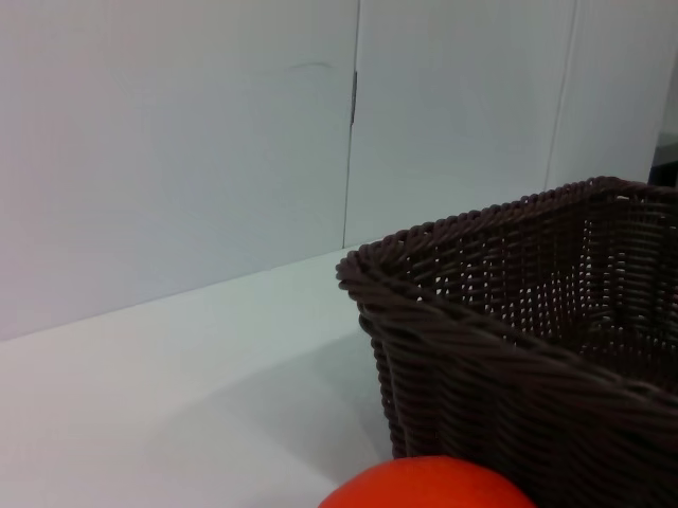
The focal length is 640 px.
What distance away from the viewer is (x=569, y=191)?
399 mm

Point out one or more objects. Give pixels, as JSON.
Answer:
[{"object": "orange", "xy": [428, 484]}]

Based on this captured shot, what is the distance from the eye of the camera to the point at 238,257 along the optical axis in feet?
1.624

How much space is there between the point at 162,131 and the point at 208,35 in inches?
2.71

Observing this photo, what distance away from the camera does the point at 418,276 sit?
0.288m

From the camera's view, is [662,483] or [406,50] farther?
[406,50]

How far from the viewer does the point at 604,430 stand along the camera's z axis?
0.191 m

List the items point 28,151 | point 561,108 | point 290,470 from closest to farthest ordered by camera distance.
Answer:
1. point 290,470
2. point 28,151
3. point 561,108

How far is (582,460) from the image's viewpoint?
0.203 m

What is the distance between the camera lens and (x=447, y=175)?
64.6 centimetres

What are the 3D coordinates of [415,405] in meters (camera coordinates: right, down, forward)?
(0.032, 0.057, 0.246)

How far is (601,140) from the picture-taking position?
33.08 inches

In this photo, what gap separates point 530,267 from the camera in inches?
14.46

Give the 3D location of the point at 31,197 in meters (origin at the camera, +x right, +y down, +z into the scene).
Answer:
(-0.173, -0.034, 0.374)

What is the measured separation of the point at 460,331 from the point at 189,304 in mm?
283

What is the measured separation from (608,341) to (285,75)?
0.946 feet

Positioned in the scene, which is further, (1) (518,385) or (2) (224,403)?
(2) (224,403)

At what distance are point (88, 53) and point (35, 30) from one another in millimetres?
31
